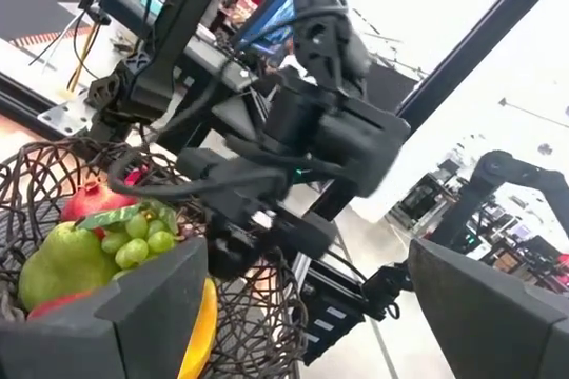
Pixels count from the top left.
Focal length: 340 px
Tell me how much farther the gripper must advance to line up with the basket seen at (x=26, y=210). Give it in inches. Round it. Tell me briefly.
About 9 inches.
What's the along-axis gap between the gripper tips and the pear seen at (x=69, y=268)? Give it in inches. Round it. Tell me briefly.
Close to 5 inches.
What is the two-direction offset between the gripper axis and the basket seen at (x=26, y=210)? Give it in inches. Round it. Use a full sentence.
It's 11 inches to the left and 3 inches down in the gripper's frame.
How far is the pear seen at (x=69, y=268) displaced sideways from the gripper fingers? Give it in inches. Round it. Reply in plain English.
Roughly 7 inches to the left for the pear seen at (x=69, y=268).
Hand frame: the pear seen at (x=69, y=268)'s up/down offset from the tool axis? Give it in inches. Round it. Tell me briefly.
Moving 4 inches down aligns it.
